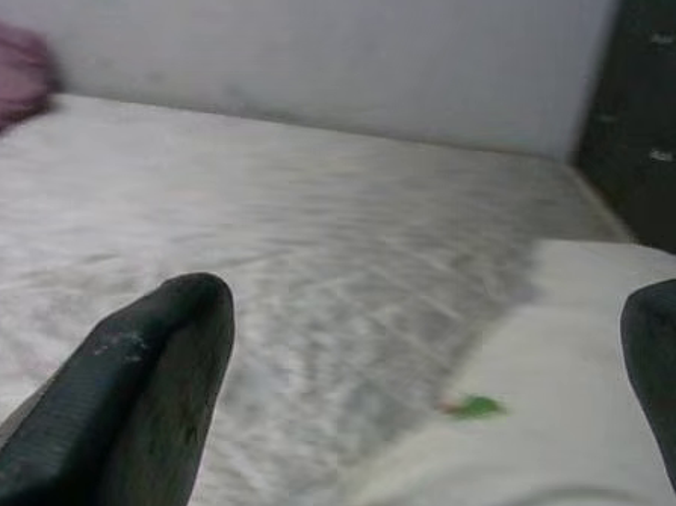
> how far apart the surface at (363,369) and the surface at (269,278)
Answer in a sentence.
The 3D distance between the surface at (363,369) and the surface at (269,278) comes to 219 mm.
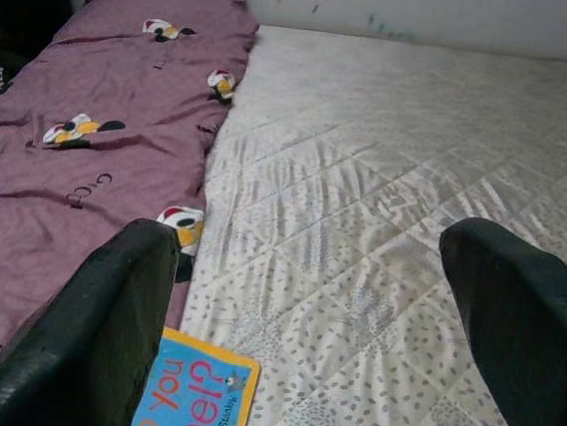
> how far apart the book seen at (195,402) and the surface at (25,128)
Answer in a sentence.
The 3D distance between the book seen at (195,402) and the surface at (25,128) comes to 603 mm.
